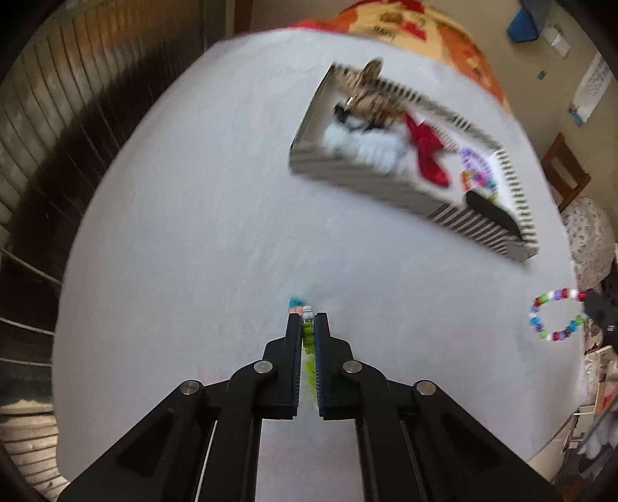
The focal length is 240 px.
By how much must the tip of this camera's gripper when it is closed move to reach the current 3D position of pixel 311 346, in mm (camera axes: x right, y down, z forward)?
(2, 14, -4)

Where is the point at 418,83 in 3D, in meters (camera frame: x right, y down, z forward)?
(0.201, -0.321, 0.312)

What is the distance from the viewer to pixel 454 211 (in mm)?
196

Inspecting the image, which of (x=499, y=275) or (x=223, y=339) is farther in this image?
(x=499, y=275)

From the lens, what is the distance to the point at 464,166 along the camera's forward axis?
0.279 m

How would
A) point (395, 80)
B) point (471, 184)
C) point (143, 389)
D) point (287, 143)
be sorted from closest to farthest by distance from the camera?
point (143, 389) < point (287, 143) < point (471, 184) < point (395, 80)

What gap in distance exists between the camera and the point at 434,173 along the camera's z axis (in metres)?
0.238

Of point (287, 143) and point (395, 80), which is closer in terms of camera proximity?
point (287, 143)

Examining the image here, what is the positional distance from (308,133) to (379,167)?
0.085 metres

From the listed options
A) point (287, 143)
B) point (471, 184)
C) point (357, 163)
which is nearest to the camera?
point (357, 163)

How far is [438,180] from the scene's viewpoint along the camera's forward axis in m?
0.238

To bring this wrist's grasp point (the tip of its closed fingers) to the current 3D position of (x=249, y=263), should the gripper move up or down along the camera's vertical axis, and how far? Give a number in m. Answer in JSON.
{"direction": "up", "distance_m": 0.032}

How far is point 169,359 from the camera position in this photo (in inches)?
5.33

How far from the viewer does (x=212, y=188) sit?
189mm

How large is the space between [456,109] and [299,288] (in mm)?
453

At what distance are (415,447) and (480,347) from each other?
19.5cm

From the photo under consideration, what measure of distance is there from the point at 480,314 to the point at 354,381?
0.664ft

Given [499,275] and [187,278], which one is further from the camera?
[499,275]

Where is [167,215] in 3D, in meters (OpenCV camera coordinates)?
(-0.120, -0.037, 0.173)

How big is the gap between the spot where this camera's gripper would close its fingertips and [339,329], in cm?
4.6

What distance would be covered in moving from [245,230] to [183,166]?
9.7cm

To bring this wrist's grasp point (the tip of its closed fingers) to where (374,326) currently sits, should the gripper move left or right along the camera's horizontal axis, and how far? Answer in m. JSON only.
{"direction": "right", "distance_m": 0.050}

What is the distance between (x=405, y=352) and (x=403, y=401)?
0.385 feet

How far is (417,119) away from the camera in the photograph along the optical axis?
0.298 meters

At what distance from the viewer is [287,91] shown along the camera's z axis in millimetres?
265

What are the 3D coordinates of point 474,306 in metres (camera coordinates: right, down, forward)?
(0.168, 0.048, 0.196)

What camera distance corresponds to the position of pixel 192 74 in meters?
0.254
